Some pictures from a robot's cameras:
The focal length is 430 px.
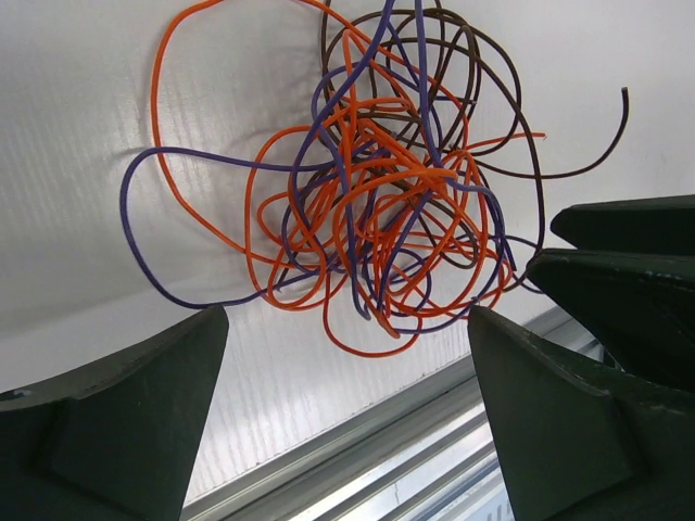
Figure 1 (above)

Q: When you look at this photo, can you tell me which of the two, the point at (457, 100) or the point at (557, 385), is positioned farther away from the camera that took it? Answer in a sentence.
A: Of the two, the point at (457, 100) and the point at (557, 385), the farther is the point at (457, 100).
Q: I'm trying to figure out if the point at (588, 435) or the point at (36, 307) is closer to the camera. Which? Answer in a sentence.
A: Looking at the point at (588, 435) and the point at (36, 307), what sits nearer the lens is the point at (588, 435).
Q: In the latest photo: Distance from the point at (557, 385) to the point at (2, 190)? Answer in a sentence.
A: The point at (557, 385) lies at a distance from the point at (2, 190) of about 15.6cm.
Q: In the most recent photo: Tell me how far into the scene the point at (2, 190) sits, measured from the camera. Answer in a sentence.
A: The point at (2, 190) has a depth from the camera of 12.4cm.
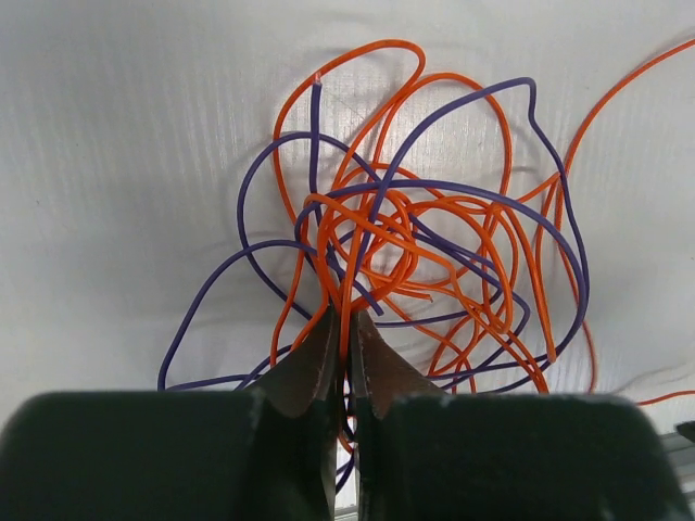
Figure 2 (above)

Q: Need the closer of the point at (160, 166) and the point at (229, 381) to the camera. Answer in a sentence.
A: Between the point at (160, 166) and the point at (229, 381), the one closer to the camera is the point at (160, 166).
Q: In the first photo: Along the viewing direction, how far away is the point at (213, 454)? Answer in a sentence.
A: From where the picture was taken, the point at (213, 454) is about 18.1cm away.
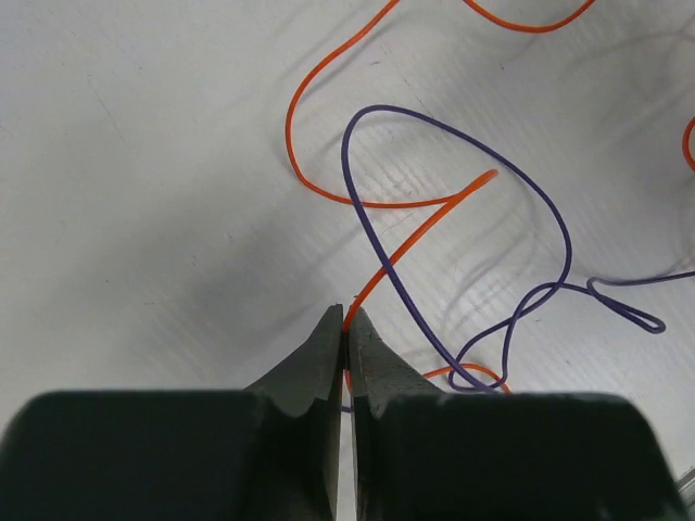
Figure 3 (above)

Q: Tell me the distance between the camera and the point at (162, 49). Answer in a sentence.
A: As far as I can tell, the point at (162, 49) is 15.1cm from the camera.
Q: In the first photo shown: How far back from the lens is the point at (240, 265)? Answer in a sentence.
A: In camera coordinates, the point at (240, 265) has a depth of 16.9cm.
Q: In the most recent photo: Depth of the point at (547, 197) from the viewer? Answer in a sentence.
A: The z-distance from the camera to the point at (547, 197) is 16.8cm.
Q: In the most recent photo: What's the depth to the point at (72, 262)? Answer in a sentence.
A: The range from the camera to the point at (72, 262) is 15.6cm.
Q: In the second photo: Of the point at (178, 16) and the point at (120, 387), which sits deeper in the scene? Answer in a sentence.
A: Ranking the point at (178, 16) and the point at (120, 387) by depth, the farther comes out as the point at (120, 387).
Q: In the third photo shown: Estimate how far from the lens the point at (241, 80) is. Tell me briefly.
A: From the lens, the point at (241, 80) is about 15.4cm away.
